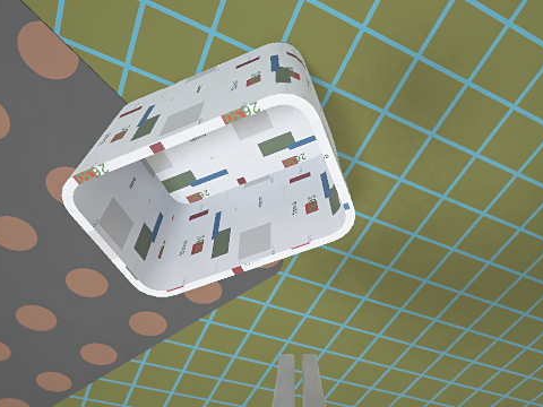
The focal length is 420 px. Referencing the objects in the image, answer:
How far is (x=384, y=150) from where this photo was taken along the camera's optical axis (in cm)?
25.7

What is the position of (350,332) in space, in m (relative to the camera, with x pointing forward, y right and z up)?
(0.354, 0.068, -0.111)

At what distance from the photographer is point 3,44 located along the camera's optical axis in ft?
0.729

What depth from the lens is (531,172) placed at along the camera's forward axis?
267 mm

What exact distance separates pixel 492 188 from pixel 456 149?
44 millimetres

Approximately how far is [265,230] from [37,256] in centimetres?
18.0

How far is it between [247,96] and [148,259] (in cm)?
10.4

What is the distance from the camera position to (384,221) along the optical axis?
0.288 metres

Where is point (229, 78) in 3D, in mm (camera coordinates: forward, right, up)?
(197, -19, 58)

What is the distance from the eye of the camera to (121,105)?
0.788 ft

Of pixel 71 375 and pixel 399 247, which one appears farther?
pixel 71 375

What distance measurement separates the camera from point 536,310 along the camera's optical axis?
13.50 inches

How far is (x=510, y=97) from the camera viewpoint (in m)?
0.238

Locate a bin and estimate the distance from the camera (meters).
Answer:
[214,176], 0.263 meters

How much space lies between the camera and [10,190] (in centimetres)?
27.1

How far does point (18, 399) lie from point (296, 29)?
1.316 feet
